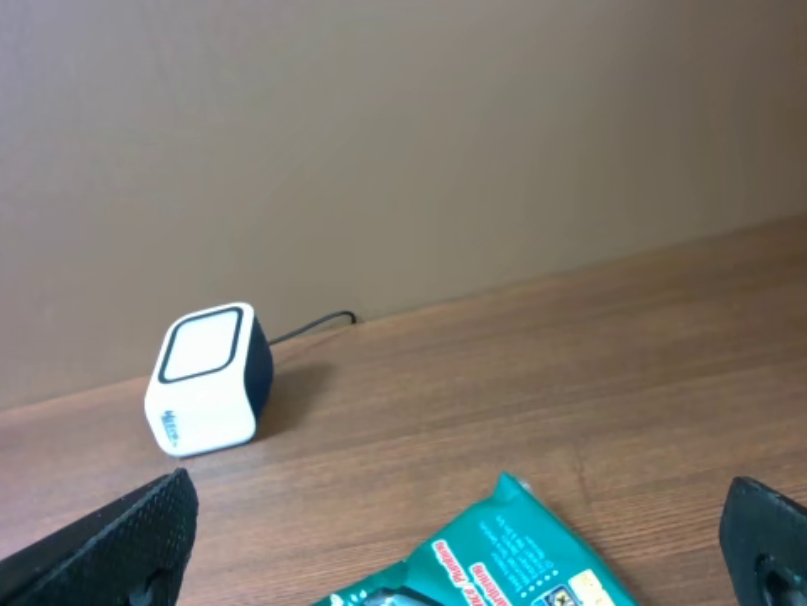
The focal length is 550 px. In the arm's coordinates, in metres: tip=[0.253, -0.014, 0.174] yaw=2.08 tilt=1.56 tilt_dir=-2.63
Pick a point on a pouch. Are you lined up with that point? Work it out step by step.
Pouch: pixel (506, 564)
Going straight down, the gripper lands: below the picture
Offset right in the picture ≈ -0.014 m
Offset up in the picture ≈ 0.114 m
Picture right, in the arm's axes = (cos(yaw), sin(yaw)) = (cos(2.08), sin(2.08)) = (-0.487, 0.873)
Picture up, in the arm's axes = (-sin(yaw), cos(yaw)) = (-0.873, -0.487)
Move = offset right × picture right + offset up × picture up = -0.014 × (-0.487, 0.873) + 0.114 × (-0.873, -0.487) = (-0.093, -0.068) m
Goal = tip + move = (0.253, -0.014) + (-0.093, -0.068) = (0.160, -0.082) m
Length of the move = √((-0.093)² + (-0.068)²) = 0.115 m
Lined up (within 0.02 m)? 0.115 ≥ 0.02, so no
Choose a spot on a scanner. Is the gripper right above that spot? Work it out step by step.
Scanner: pixel (207, 401)
Going straight down, the gripper lands: below the picture
Offset right in the picture ≈ -0.250 m
Offset up in the picture ≈ 0.301 m
Picture right, in the arm's axes = (cos(yaw), sin(yaw)) = (cos(2.08), sin(2.08)) = (-0.487, 0.873)
Picture up, in the arm's axes = (-sin(yaw), cos(yaw)) = (-0.873, -0.487)
Move = offset right × picture right + offset up × picture up = -0.250 × (-0.487, 0.873) + 0.301 × (-0.873, -0.487) = (-0.141, -0.365) m
Goal = tip + move = (0.253, -0.014) + (-0.141, -0.365) = (0.112, -0.379) m
Length of the move = √((-0.141)² + (-0.365)²) = 0.391 m
Lined up (within 0.02 m)? 0.391 ≥ 0.02, so no
